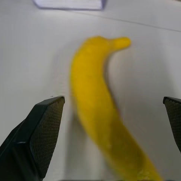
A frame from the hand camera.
1. How far apart, point to point, are pixel 52,59 and the banana located at 97,113?
87mm
2. Pixel 120,124 to pixel 89,67, how far?
55mm
3. Can you tell me which is farther away, the banana located at 97,113 or pixel 113,78?
pixel 113,78
4. Depth order question: does pixel 127,159 come after pixel 89,67 going away from the camera?
no
5. For pixel 52,59 and pixel 86,126, which is farther from the camera?
pixel 52,59
6. What's the spatial distance between pixel 150,41 and pixel 127,159?
143mm
7. Looking at this photo, what's the depth of pixel 150,41?
179mm
8. How far are pixel 86,126 and pixel 113,78 from each other?
62mm
